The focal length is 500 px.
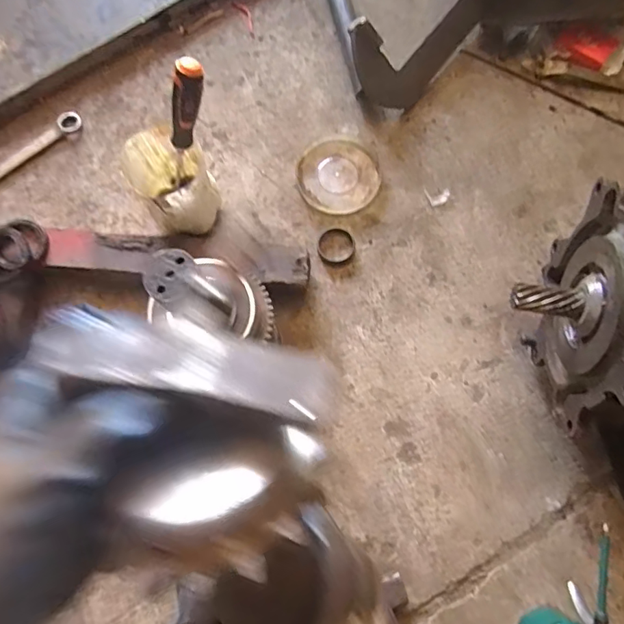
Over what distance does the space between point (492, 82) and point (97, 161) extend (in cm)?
58.6

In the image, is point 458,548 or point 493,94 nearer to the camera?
point 458,548

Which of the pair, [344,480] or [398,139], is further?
[398,139]

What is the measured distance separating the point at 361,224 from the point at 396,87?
20.6cm

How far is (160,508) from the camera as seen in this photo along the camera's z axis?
17.9 centimetres

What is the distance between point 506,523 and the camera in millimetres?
574

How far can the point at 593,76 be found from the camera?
0.717 meters

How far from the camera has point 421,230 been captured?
674mm

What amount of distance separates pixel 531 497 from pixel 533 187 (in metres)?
0.402

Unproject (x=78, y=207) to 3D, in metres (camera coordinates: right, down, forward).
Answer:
(-0.328, -0.147, 0.706)

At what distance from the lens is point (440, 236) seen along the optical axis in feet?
2.199

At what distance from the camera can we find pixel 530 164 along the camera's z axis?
0.699 m

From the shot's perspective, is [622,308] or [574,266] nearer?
[622,308]

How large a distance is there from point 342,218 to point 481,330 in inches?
9.15

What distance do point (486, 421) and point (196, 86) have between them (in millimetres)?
498

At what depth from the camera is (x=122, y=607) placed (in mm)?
556

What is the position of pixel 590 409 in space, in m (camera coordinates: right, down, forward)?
(0.249, 0.087, 0.449)

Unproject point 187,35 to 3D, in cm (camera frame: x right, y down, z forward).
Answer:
(-19.2, -42.4, 77.1)

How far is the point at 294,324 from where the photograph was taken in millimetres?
639

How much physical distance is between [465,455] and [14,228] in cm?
61.5

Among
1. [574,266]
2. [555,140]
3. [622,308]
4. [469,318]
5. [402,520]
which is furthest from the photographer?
[555,140]

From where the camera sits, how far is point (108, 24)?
2.452 ft

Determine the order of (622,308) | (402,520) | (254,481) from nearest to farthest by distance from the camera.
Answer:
(254,481)
(622,308)
(402,520)
